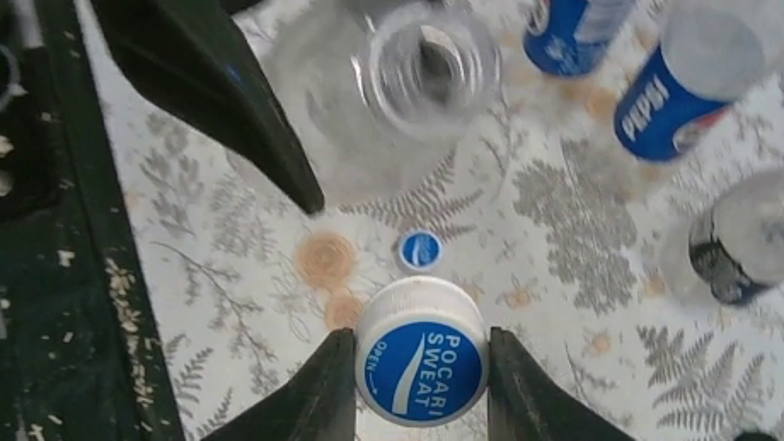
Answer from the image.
Query: A lid slides in horizontally and hides the small blue cap seen at (421, 249) only after hiding the small bottle seen at (755, 234). From which side of the image does it enter: left or right?
Result: right
Query: If an outpainting tool extended the scene outward past the white bottle cap seen at (421, 348), away from the small bottle seen at (755, 234), which border would grow, right or left?
Result: left
